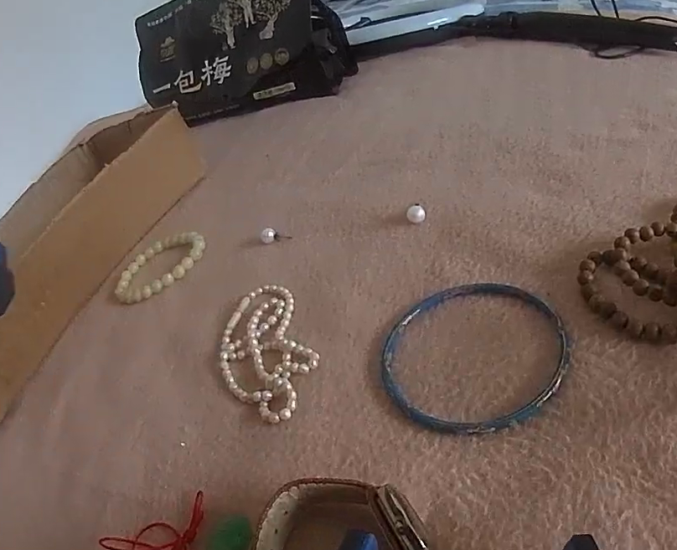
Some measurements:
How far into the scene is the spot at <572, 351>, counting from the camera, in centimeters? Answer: roughly 16.8 centimeters
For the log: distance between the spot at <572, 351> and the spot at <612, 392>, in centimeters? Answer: roughly 2.3 centimeters
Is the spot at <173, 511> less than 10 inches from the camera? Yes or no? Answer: yes
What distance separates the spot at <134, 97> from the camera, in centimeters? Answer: roughly 90.6 centimeters
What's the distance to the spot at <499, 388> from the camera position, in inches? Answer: roughly 6.6 inches
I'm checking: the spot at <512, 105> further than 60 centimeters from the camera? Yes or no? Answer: no
